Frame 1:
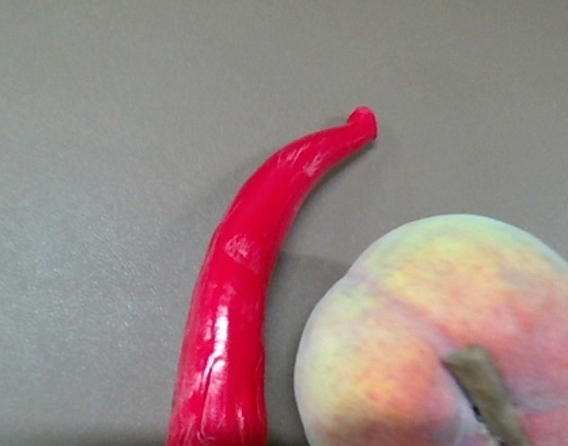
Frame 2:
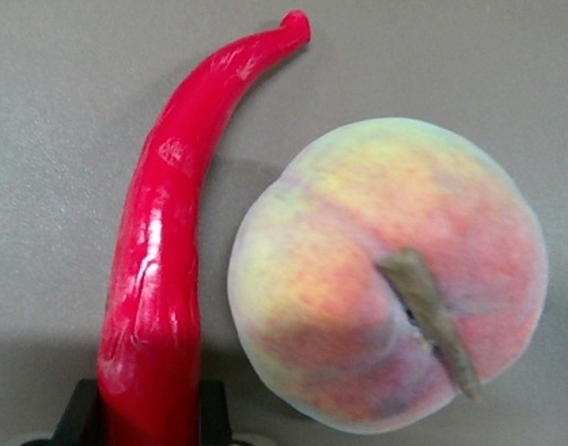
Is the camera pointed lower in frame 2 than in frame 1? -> Yes
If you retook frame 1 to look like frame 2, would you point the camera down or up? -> Down
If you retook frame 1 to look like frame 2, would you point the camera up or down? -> Down
